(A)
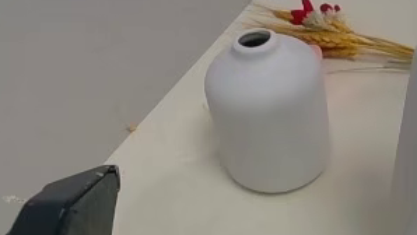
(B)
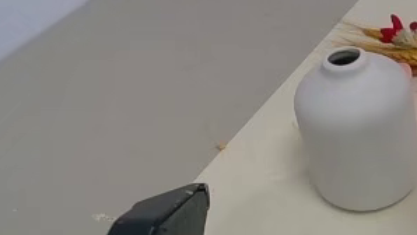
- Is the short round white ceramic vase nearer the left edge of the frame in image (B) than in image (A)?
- No
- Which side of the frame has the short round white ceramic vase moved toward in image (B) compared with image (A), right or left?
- Right
